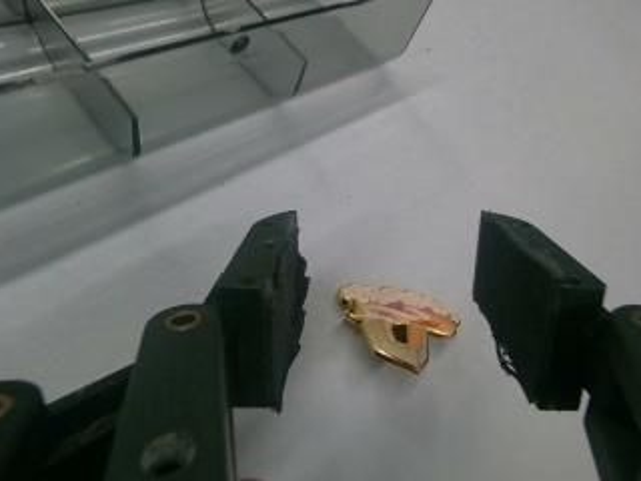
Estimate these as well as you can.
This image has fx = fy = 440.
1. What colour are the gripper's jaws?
Black or very dark grey
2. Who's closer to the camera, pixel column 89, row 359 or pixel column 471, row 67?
pixel column 89, row 359
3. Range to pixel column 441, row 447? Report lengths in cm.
approx. 12.0 cm
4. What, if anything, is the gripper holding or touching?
The gripper isn't holding anything; its jaws are open on either side of a small object.
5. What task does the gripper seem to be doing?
It seems to be lining up to pick up a small trinket from the white surface.
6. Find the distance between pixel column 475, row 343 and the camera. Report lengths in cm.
approx. 13.8 cm
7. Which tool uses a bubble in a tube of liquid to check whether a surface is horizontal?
A spirit level
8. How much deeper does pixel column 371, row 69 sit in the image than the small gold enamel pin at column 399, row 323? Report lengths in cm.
approx. 6.9 cm
